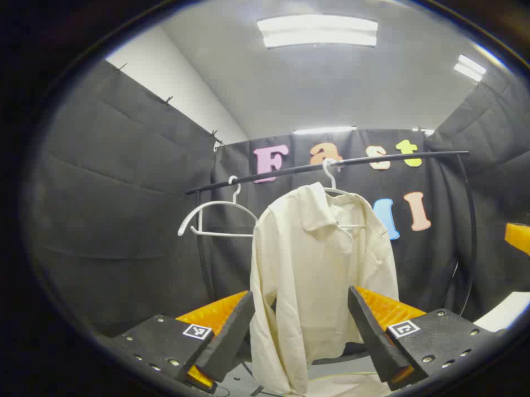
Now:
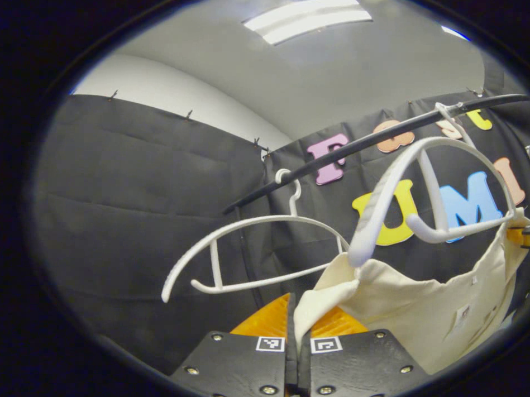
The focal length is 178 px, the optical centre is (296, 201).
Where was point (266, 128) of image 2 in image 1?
[227, 122]
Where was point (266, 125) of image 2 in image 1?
[228, 120]
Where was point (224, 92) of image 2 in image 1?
[204, 77]
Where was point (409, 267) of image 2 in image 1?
hidden
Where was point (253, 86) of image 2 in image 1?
[231, 78]
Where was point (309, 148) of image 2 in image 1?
[255, 151]
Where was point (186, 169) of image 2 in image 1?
[155, 149]
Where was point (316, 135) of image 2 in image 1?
[265, 141]
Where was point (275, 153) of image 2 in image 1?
[226, 147]
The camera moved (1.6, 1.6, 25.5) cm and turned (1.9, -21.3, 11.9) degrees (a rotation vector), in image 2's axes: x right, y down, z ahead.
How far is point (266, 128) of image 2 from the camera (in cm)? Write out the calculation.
In image 1: (227, 122)
Lens distortion: too large to triangulate
Estimated depth: about 217.3 cm
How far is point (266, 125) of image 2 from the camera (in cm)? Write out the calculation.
In image 1: (228, 120)
Lens distortion: too large to triangulate
Estimated depth: about 222.5 cm
